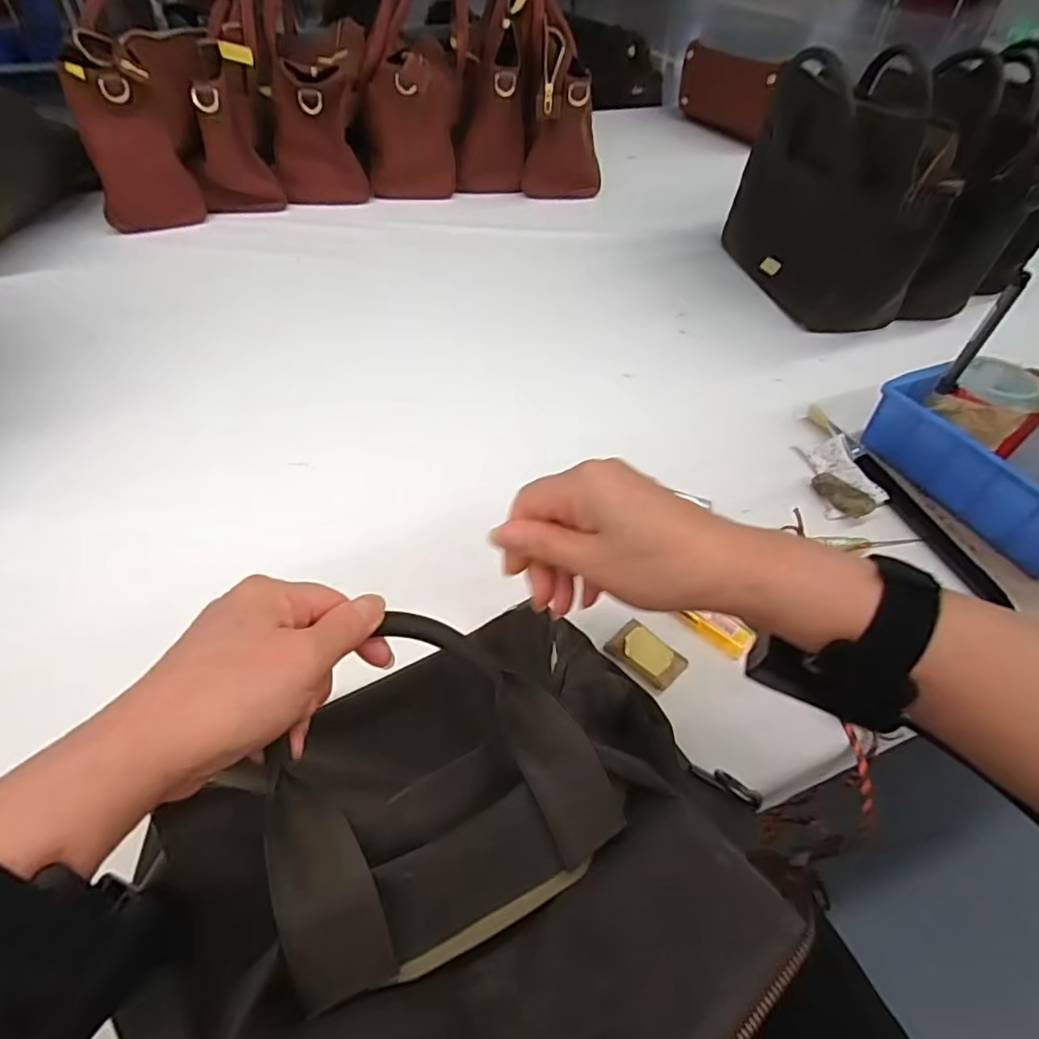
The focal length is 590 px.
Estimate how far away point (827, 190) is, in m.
0.607
